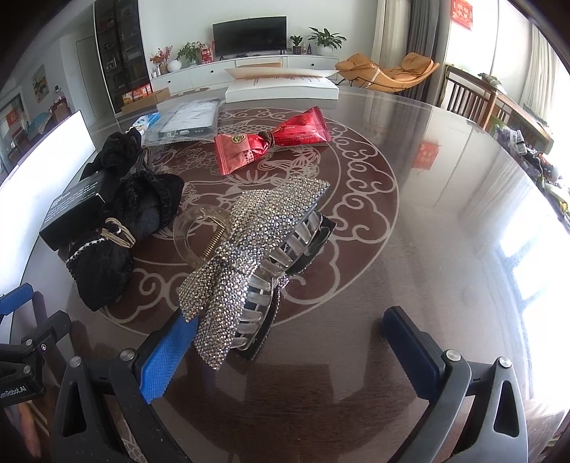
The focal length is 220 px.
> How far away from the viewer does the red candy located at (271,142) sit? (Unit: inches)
7.6 in
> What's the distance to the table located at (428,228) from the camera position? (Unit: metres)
0.155 m
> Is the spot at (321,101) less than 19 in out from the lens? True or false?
true
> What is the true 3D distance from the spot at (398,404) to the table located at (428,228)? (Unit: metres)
0.134 m
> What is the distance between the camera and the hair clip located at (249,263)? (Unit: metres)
0.081 m
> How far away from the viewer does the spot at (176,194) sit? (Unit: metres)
0.146 m
